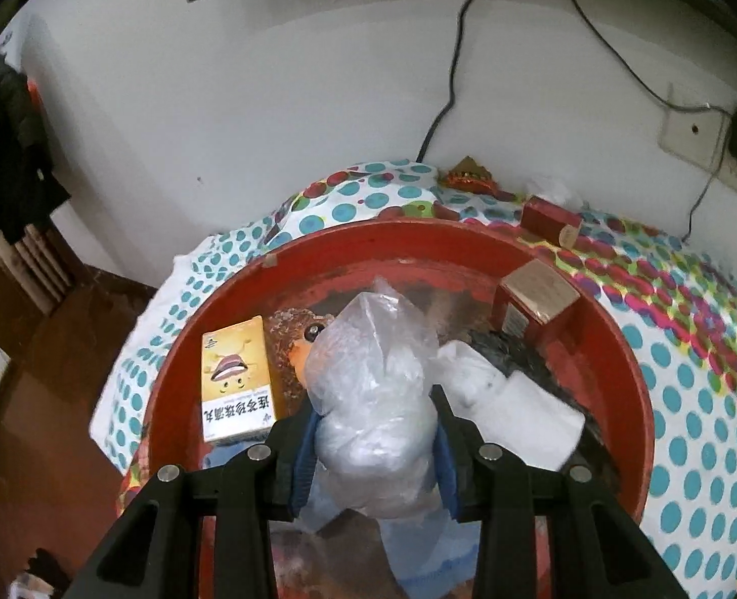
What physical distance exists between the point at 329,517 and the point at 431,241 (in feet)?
0.722

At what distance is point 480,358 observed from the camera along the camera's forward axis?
0.141 meters

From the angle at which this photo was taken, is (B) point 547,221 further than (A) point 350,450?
Yes

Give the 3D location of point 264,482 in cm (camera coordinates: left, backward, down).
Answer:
(2.8, -6.9, 4.8)

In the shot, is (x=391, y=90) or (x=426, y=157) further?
(x=426, y=157)

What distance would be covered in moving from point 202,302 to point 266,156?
273mm

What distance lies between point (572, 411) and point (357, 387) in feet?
0.361

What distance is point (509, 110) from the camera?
27.3 cm

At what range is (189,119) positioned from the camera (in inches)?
16.74

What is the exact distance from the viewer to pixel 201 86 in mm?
366

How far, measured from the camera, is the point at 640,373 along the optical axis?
0.448 ft

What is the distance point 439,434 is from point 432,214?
248 mm

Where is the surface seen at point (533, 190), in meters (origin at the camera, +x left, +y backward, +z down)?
(-0.180, -0.294, -0.121)

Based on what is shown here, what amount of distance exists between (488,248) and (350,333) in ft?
0.568

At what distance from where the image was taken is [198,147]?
0.473 metres

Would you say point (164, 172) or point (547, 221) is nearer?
point (547, 221)

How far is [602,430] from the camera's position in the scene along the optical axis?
0.495 ft

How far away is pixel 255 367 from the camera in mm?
187

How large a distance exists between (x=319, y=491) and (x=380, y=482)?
0.252 ft

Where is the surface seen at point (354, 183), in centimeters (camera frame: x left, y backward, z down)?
(1.6, -32.6, -12.8)

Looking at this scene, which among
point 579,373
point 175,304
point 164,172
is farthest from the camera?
point 164,172

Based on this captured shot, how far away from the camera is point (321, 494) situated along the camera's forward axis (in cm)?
14.1

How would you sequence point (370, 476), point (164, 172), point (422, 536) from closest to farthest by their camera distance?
point (370, 476)
point (422, 536)
point (164, 172)
